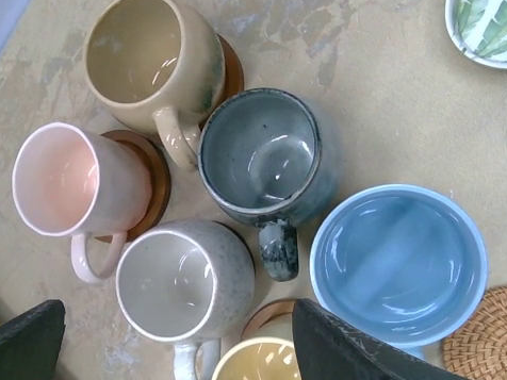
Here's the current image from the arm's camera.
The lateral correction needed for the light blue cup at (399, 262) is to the right.
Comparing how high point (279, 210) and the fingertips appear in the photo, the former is higher.
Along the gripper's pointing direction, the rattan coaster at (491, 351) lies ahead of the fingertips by 1.9 inches.
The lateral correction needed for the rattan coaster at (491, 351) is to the right.
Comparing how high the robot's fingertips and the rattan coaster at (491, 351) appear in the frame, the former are higher.
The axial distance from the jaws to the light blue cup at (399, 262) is 4.1 inches.
